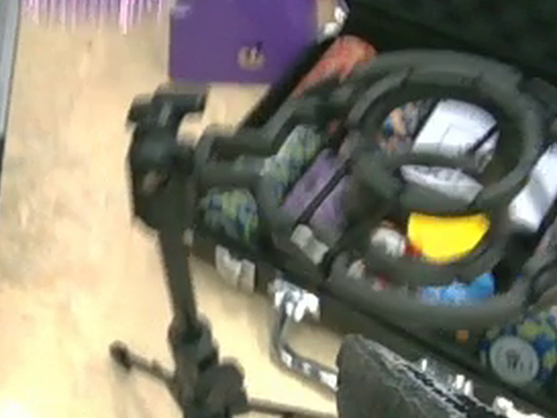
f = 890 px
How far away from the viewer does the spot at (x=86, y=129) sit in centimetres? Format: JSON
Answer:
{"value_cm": 66.4}
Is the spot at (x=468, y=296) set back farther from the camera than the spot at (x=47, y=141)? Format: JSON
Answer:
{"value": false}
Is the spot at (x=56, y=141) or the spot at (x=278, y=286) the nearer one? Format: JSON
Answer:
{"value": "spot at (x=278, y=286)"}
